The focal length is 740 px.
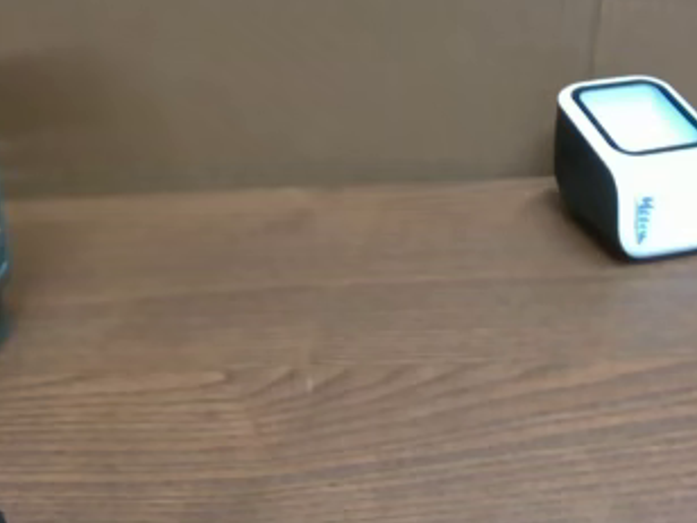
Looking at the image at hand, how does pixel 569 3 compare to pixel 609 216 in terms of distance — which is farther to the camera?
pixel 569 3

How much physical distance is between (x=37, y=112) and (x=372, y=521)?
1.603 ft

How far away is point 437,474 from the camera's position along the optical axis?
330 mm

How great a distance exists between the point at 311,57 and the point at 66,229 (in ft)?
0.783

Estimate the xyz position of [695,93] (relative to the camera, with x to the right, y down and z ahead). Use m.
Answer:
(0.276, -0.133, 0.585)

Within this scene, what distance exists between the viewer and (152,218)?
59.3 centimetres

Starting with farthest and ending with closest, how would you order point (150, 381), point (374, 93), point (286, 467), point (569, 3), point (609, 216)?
point (374, 93), point (569, 3), point (609, 216), point (150, 381), point (286, 467)

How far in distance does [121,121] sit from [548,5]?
36.2cm

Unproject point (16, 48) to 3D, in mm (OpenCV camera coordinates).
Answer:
(-274, -176, 608)

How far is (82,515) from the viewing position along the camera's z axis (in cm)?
32.2

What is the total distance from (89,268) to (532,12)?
15.04 inches

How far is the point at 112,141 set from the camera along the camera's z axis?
0.640 m

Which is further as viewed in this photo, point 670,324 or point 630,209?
point 630,209

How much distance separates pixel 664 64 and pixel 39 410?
509 millimetres

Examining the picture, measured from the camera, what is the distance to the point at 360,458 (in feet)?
1.123

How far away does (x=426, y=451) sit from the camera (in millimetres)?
343

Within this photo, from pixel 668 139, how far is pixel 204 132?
36.5 centimetres

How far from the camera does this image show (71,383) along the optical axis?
15.99 inches

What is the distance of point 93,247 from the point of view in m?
0.554

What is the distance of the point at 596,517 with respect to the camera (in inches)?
11.94

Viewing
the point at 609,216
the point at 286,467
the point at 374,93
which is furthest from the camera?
the point at 374,93

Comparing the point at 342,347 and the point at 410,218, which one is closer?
the point at 342,347

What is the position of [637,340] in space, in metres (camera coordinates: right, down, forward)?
(0.161, 0.044, 0.410)
